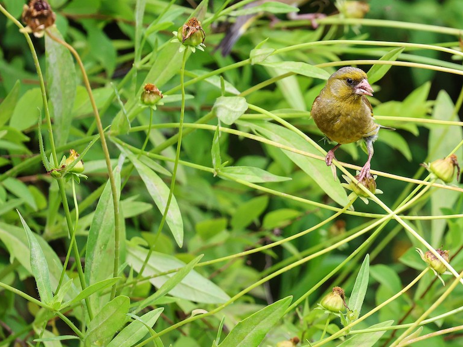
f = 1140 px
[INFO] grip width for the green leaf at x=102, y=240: 0.8 in
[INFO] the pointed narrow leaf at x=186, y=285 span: 3.6 in
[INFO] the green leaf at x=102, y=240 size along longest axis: 4.0 in
